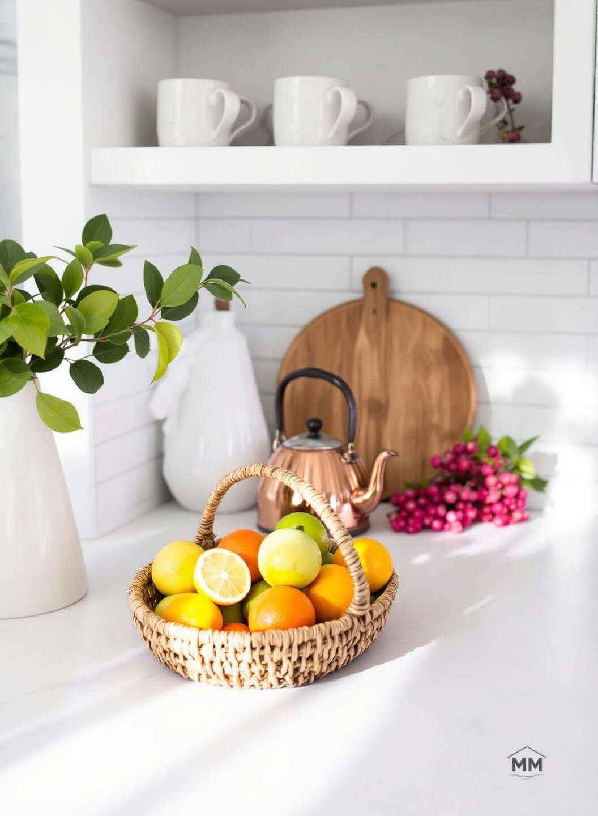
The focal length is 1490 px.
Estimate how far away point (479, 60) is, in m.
2.124
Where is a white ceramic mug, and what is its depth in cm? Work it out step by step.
Position in the image: (447, 110)
Endpoints: (405, 113), (505, 105)
Apparent size = sqrt((505 - 405)^2 + (113 - 105)^2) = 100 px
True size ≈ 12.8 cm
Depth = focal length * true size / apparent size = 1490 * 12.8 / 100 = 190.7 cm
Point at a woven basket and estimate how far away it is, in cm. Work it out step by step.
Position in the image: (264, 645)
Endpoints: (146, 641), (396, 587)
Apparent size = sqrt((396 - 146)^2 + (641 - 587)^2) = 256 px
True size ≈ 27.3 cm
Depth = focal length * true size / apparent size = 1490 * 27.3 / 256 = 158.9 cm
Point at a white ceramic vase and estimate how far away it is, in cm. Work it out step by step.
Position in the image: (211, 415)
Endpoints: (200, 511), (214, 311)
Apparent size = sqrt((214 - 200)^2 + (511 - 311)^2) = 200 px
True size ≈ 29.4 cm
Depth = focal length * true size / apparent size = 1490 * 29.4 / 200 = 219.0 cm
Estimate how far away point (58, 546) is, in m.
1.796
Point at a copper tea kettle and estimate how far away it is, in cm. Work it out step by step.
Position in the image: (321, 466)
Endpoints: (299, 370), (349, 531)
Apparent size = sqrt((349 - 299)^2 + (531 - 370)^2) = 169 px
True size ≈ 23.3 cm
Depth = focal length * true size / apparent size = 1490 * 23.3 / 169 = 205.4 cm
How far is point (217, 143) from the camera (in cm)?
201.0
